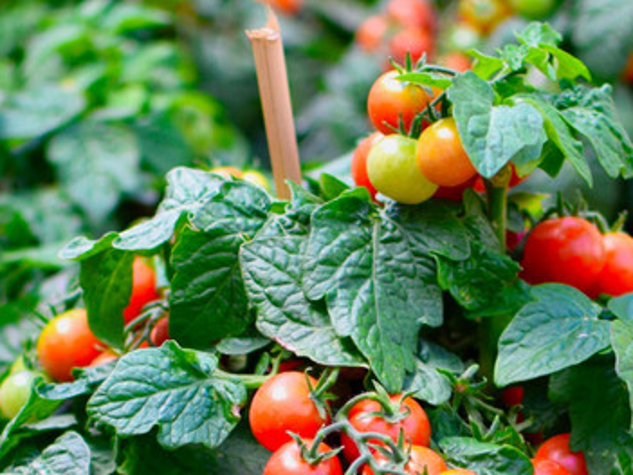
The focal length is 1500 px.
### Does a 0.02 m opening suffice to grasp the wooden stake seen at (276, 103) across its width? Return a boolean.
True

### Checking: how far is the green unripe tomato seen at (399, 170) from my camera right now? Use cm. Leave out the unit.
48.6

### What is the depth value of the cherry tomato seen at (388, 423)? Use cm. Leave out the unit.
46.6

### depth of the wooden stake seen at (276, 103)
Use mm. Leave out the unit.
542

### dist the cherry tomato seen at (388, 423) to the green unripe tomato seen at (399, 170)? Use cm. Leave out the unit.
8.4

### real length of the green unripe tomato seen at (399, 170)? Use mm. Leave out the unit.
24

